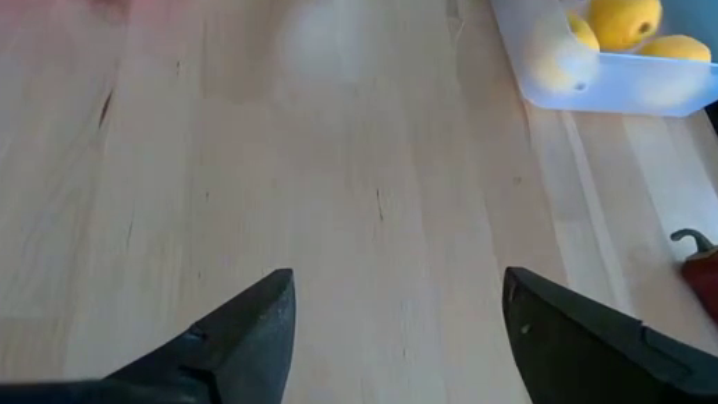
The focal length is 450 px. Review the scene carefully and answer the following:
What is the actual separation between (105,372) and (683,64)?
409mm

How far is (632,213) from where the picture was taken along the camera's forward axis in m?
0.33

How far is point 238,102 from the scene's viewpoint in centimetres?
28.9

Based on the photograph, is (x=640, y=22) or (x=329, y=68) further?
(x=640, y=22)

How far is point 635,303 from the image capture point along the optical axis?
0.29 metres

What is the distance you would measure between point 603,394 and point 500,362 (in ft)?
0.66

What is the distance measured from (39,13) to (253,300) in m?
0.30

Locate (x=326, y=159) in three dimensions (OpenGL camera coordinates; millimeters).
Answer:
(-21, 26, -286)

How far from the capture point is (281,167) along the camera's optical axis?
27.5 cm

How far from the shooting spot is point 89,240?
22.9 centimetres

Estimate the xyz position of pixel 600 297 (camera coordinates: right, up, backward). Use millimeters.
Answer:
(156, -62, -291)

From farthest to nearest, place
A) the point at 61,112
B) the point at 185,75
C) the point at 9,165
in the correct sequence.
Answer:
the point at 185,75 > the point at 61,112 > the point at 9,165

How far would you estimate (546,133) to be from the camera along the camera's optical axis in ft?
1.13

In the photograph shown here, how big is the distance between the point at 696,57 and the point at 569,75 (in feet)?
0.35

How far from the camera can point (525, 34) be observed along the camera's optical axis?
1.139 feet

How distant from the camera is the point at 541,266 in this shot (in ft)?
0.95

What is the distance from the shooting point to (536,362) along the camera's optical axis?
0.290ft

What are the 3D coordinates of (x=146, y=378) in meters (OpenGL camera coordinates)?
(-0.028, -0.023, -0.059)

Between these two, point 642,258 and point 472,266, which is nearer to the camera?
point 472,266

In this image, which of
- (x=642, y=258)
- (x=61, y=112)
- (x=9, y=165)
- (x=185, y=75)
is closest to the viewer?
(x=9, y=165)

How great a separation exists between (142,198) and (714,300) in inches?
14.22

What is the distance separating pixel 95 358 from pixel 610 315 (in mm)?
217

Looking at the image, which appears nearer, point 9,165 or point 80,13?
point 9,165
